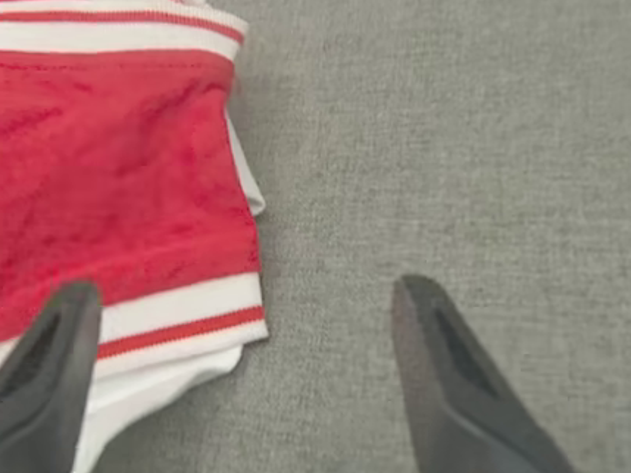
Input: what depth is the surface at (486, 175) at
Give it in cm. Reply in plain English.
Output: The distance from the camera to the surface at (486, 175) is 17.1 centimetres.
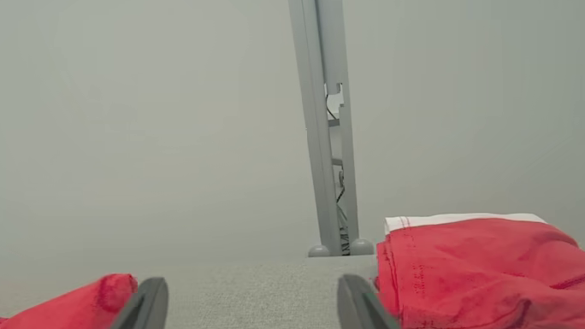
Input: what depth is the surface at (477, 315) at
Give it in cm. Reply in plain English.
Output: The distance from the camera to the surface at (477, 315) is 24.9 centimetres.
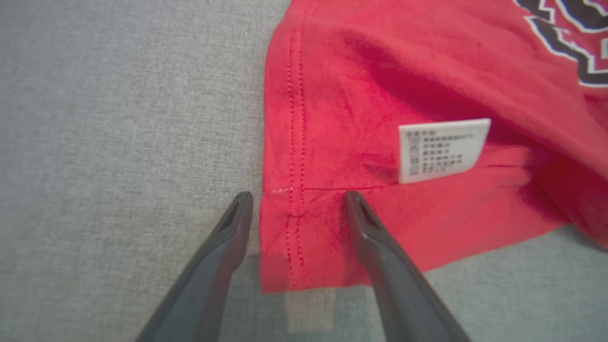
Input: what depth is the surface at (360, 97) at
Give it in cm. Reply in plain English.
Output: The distance from the camera to the surface at (360, 97) is 10.5 centimetres.
